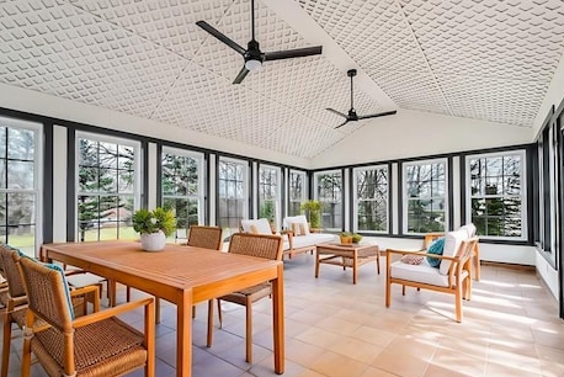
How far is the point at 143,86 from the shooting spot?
391 centimetres

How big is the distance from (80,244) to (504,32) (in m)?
4.49

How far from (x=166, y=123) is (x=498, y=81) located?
15.5 ft

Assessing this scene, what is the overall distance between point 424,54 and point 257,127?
300cm

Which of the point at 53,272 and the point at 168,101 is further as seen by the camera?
the point at 168,101

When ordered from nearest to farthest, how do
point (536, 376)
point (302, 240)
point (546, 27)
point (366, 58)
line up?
point (536, 376) → point (546, 27) → point (366, 58) → point (302, 240)

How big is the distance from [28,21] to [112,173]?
2.02 meters

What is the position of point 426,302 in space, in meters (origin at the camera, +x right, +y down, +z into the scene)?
(1.68, 1.34, 3.54)

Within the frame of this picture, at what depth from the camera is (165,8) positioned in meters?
2.91

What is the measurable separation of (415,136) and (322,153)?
229cm

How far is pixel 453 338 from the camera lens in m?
2.60

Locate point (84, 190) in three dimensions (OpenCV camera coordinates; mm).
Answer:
(-2681, 30, 3877)

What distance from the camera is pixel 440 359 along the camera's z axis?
225cm

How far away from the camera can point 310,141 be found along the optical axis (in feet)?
23.6

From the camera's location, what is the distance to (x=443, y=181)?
648 cm

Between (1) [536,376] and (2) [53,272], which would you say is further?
(1) [536,376]

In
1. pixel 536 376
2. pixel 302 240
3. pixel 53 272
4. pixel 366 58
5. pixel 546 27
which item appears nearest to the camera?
pixel 53 272

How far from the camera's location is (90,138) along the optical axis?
396cm

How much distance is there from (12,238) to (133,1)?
2925 millimetres

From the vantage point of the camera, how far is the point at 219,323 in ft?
9.30

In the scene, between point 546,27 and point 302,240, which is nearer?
point 546,27

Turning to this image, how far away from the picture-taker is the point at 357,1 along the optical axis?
9.89 feet

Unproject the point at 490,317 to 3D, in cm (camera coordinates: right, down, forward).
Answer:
(211, 132, 311)
